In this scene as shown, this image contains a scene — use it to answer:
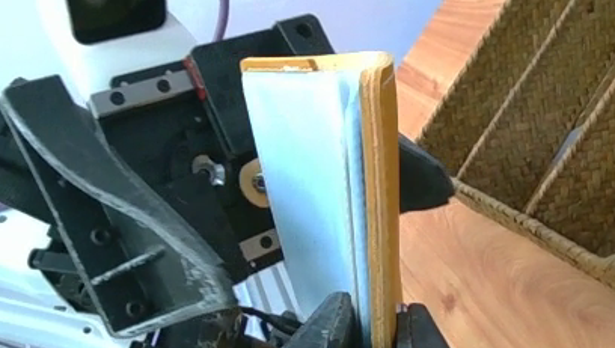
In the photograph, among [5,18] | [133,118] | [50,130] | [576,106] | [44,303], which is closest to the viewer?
[50,130]

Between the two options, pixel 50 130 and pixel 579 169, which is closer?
pixel 50 130

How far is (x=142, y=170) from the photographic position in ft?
0.901

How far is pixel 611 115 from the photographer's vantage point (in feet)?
1.132

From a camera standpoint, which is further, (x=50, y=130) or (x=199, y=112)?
(x=199, y=112)

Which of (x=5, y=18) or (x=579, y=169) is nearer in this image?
(x=579, y=169)

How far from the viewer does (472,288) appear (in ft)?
1.496

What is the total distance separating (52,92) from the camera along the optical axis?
25.7 centimetres

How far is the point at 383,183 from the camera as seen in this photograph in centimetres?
11.6

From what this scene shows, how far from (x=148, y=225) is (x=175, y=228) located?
0.038ft

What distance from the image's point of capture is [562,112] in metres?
0.433

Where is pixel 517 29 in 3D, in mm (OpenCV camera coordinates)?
(166, -113, 499)

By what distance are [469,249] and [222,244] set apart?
263 mm

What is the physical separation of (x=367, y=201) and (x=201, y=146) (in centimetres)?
18.1

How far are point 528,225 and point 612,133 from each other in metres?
0.072

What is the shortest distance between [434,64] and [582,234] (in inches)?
14.35

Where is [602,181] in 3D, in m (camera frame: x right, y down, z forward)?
(0.171, 0.004, 0.355)

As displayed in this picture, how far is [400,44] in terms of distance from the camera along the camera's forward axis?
0.819 meters

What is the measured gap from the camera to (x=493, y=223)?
0.472 m

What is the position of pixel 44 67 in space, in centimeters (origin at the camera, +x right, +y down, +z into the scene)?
(-27.5, -11.1, 75.0)

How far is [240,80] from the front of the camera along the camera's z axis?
0.294 m

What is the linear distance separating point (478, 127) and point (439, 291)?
135 millimetres

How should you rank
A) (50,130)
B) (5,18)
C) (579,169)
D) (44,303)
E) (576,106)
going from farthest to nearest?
(5,18)
(44,303)
(576,106)
(579,169)
(50,130)
